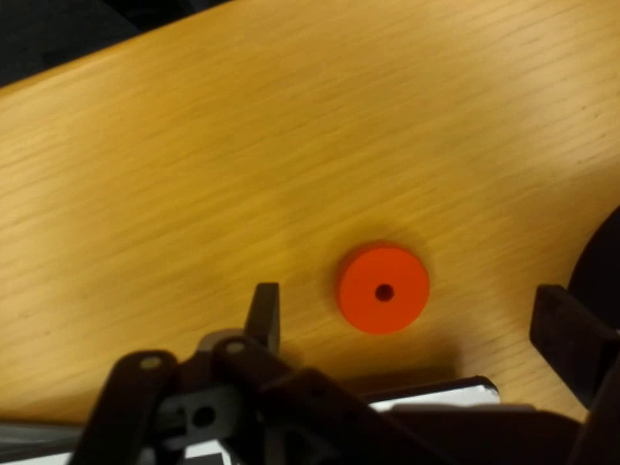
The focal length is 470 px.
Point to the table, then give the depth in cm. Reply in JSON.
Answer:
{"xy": [161, 194], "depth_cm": 17.4}

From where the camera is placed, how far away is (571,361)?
0.438 ft

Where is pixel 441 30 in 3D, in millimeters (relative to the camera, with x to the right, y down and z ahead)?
(47, -73, 171)

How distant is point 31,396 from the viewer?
0.187 meters

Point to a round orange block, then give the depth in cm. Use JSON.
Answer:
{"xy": [370, 289], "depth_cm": 17.9}

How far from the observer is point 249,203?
0.178 m

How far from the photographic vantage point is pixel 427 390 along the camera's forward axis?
18.2cm

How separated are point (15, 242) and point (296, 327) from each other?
108mm

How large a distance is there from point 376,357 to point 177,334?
0.266 ft

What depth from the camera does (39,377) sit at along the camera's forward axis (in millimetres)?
185

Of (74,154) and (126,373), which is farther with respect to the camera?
(74,154)

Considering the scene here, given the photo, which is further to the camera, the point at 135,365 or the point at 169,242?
the point at 169,242

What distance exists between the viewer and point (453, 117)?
178mm

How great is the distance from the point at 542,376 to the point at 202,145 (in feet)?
0.570

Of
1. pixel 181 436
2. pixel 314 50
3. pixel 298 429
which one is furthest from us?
pixel 314 50

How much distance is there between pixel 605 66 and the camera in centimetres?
17.9

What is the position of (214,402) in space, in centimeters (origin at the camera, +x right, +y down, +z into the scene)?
(-2.3, 4.0, 11.3)

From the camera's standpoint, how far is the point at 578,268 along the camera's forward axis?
0.193 m

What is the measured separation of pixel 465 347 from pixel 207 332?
10.7 cm
